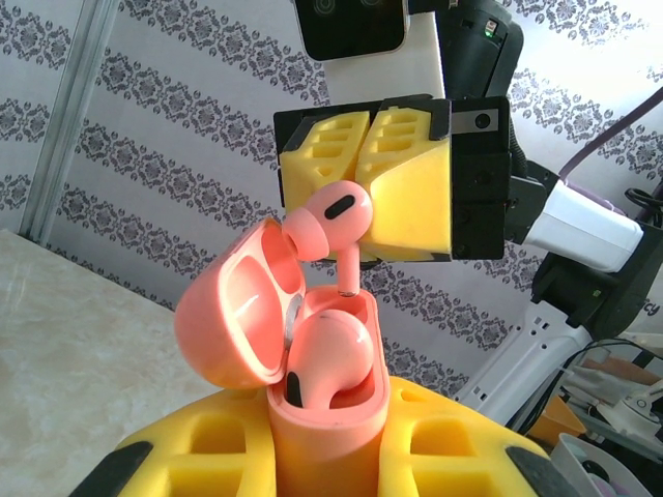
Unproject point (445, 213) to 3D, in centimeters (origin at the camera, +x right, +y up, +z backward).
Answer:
(3.5, 1.1, -11.7)

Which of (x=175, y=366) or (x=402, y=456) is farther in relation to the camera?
(x=175, y=366)

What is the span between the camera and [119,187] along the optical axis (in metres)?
0.782

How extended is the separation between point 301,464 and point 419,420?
21mm

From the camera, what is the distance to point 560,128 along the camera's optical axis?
0.683 m

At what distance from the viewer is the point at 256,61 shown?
706mm

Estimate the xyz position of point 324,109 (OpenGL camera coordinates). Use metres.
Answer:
(0.000, 0.061, -0.174)

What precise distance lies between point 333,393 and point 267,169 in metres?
0.706

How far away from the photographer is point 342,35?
160mm

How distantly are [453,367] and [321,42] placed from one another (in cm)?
74.8

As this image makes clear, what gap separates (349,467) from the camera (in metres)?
0.067

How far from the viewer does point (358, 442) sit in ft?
0.214

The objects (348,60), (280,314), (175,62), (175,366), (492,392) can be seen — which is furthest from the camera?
(175,62)

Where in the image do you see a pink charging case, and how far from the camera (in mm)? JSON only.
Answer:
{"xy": [329, 420], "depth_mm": 64}

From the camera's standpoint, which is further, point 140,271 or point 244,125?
point 140,271

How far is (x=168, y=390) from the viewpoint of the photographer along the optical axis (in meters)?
0.556

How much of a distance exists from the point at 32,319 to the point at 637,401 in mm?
1502

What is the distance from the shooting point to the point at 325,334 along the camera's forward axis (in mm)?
71

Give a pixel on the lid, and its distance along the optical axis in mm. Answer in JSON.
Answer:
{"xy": [233, 321], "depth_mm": 62}
